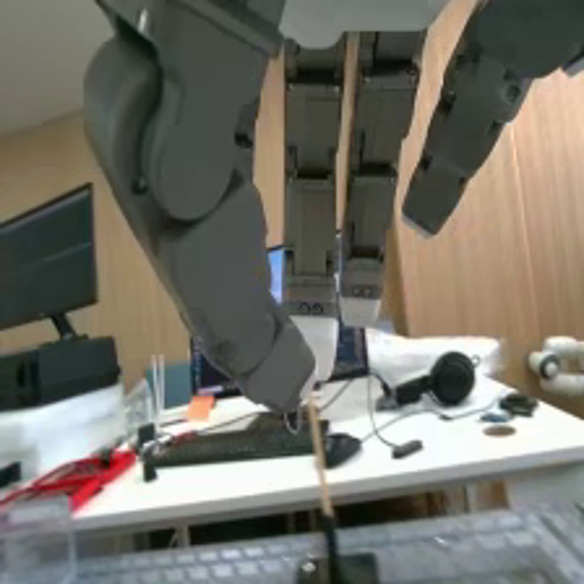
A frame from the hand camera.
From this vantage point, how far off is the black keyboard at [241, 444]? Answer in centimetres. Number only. 86.1
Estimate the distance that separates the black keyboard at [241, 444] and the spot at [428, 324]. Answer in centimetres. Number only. 179.1
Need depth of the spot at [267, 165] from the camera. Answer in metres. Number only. 2.700
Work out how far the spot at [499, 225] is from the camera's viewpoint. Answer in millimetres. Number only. 2391
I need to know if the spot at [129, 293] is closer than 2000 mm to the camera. nope
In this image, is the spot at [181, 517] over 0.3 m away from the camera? yep
